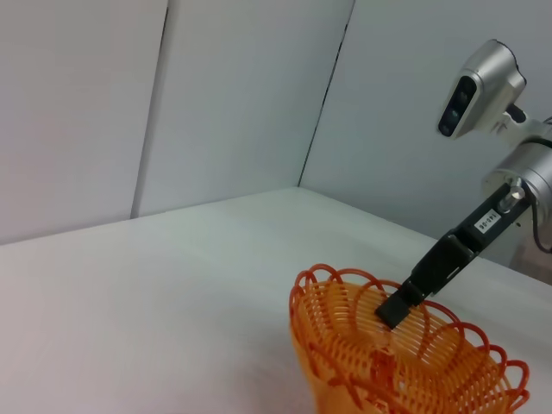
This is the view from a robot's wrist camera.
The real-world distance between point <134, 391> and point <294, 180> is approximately 61.3 cm.
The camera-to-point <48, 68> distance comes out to 41.6 cm.
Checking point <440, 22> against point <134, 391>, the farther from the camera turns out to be point <440, 22>.
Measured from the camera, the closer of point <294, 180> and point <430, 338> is point <430, 338>.
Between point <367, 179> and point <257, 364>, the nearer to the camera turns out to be point <257, 364>.
